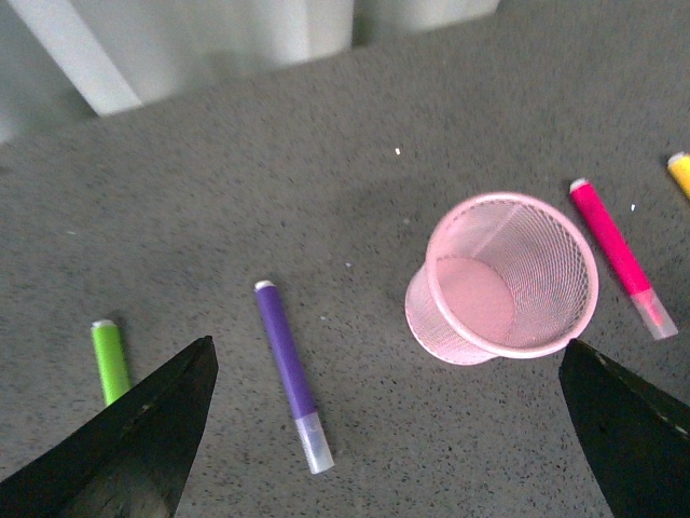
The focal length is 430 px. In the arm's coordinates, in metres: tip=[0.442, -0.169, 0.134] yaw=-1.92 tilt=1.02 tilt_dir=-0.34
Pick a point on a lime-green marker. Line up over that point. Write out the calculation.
Lime-green marker: pixel (104, 331)
Going straight down, the gripper lands at: (354, 446)
Error right in the image: about -0.175 m
Error up in the image: about 0.067 m
Image right, in the arm's axes = (cos(yaw), sin(yaw)) = (cos(-1.92), sin(-1.92)) = (-0.342, -0.940)
Image up, in the arm's axes = (-sin(yaw), cos(yaw)) = (0.940, -0.342)
Move = error right * image right + error up * image up = -0.175 * (-0.342, -0.940) + 0.067 * (0.940, -0.342) = (0.123, 0.142) m
Goal = tip + move = (0.442, -0.169) + (0.123, 0.142) = (0.565, -0.027) m
Distance to move = sqrt(0.123^2 + 0.142^2) = 0.188 m
Lined up to begin with (within 0.02 m)? 0.188 >= 0.02, so no
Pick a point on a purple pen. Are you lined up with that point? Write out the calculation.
Purple pen: pixel (303, 407)
Going straight down, the gripper lands at: (354, 446)
Error right in the image: about -0.034 m
Error up in the image: about 0.022 m
Image right, in the arm's axes = (cos(yaw), sin(yaw)) = (cos(-1.92), sin(-1.92)) = (-0.342, -0.940)
Image up, in the arm's axes = (-sin(yaw), cos(yaw)) = (0.940, -0.342)
Move = error right * image right + error up * image up = -0.034 * (-0.342, -0.940) + 0.022 * (0.940, -0.342) = (0.032, 0.024) m
Goal = tip + move = (0.442, -0.169) + (0.032, 0.024) = (0.474, -0.145) m
Distance to move = sqrt(0.032^2 + 0.024^2) = 0.040 m
Lined up (within 0.02 m)? 0.040 >= 0.02, so no
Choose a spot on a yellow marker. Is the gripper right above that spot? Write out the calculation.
Yellow marker: pixel (679, 162)
Going straight down, the gripper lands at: (354, 446)
Error right in the image: about 0.276 m
Error up in the image: about 0.225 m
Image right, in the arm's axes = (cos(yaw), sin(yaw)) = (cos(-1.92), sin(-1.92)) = (-0.342, -0.940)
Image up, in the arm's axes = (-sin(yaw), cos(yaw)) = (0.940, -0.342)
Move = error right * image right + error up * image up = 0.276 * (-0.342, -0.940) + 0.225 * (0.940, -0.342) = (0.117, -0.336) m
Goal = tip + move = (0.442, -0.169) + (0.117, -0.336) = (0.559, -0.505) m
Distance to move = sqrt(0.117^2 + (-0.336)^2) = 0.356 m
Lined up (within 0.02 m)? 0.356 >= 0.02, so no
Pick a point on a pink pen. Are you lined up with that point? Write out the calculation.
Pink pen: pixel (636, 283)
Going straight down, the gripper lands at: (354, 446)
Error right in the image: about 0.211 m
Error up in the image: about 0.114 m
Image right, in the arm's axes = (cos(yaw), sin(yaw)) = (cos(-1.92), sin(-1.92)) = (-0.342, -0.940)
Image up, in the arm's axes = (-sin(yaw), cos(yaw)) = (0.940, -0.342)
Move = error right * image right + error up * image up = 0.211 * (-0.342, -0.940) + 0.114 * (0.940, -0.342) = (0.035, -0.237) m
Goal = tip + move = (0.442, -0.169) + (0.035, -0.237) = (0.477, -0.406) m
Distance to move = sqrt(0.035^2 + (-0.237)^2) = 0.240 m
Lined up (within 0.02 m)? 0.240 >= 0.02, so no
